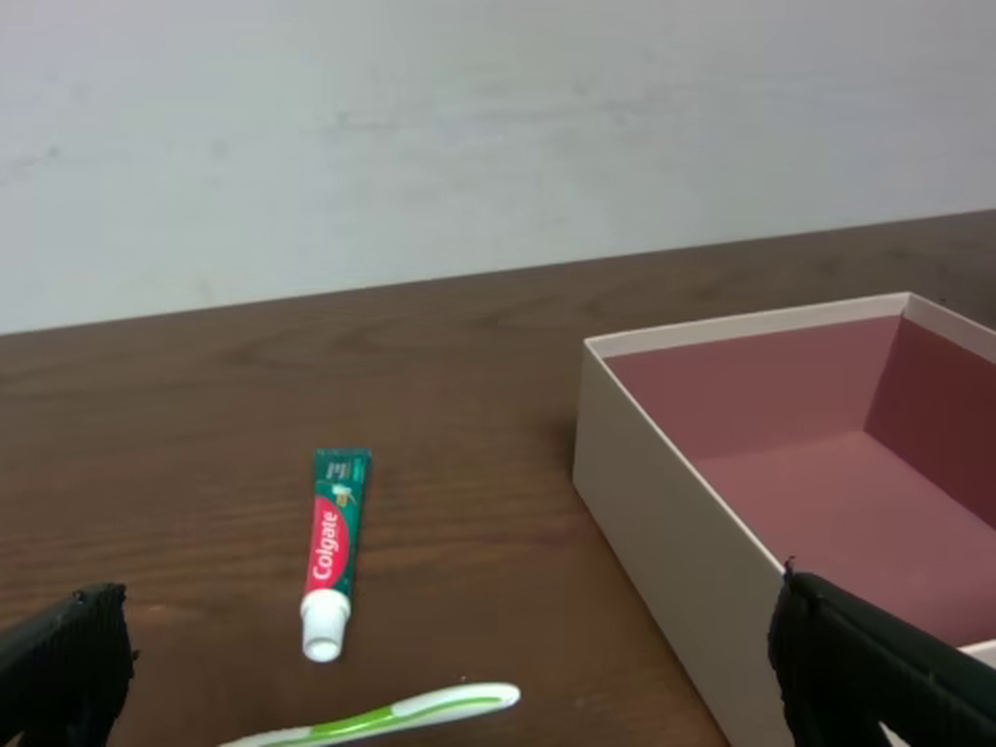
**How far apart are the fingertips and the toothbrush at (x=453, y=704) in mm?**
~188mm

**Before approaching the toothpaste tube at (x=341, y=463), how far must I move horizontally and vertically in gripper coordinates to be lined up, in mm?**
55mm left, then 142mm down

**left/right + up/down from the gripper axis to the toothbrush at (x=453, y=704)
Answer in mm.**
7mm right, then 155mm down

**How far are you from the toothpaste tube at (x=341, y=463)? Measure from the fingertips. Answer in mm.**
~294mm

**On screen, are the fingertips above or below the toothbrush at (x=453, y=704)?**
above

